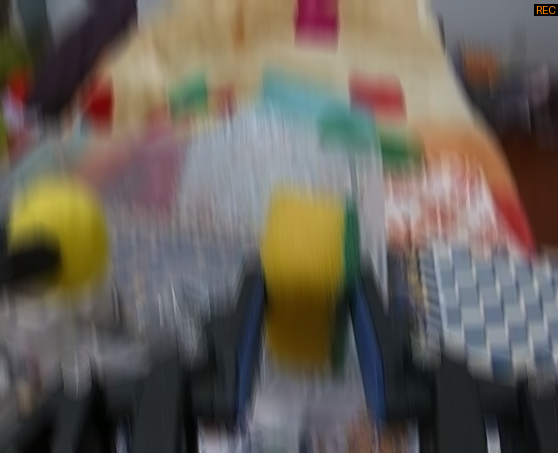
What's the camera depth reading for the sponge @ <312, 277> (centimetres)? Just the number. 11
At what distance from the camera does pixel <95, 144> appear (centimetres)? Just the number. 27
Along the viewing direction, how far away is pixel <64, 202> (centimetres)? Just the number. 14
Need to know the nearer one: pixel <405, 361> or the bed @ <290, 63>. pixel <405, 361>
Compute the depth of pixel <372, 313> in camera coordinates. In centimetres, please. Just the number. 9
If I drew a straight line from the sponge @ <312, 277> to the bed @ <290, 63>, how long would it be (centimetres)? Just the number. 54
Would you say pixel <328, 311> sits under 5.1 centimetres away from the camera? no
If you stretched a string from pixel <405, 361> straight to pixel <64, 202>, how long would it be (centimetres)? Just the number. 13
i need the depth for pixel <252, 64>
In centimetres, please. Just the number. 58
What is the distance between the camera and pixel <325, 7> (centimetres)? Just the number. 65
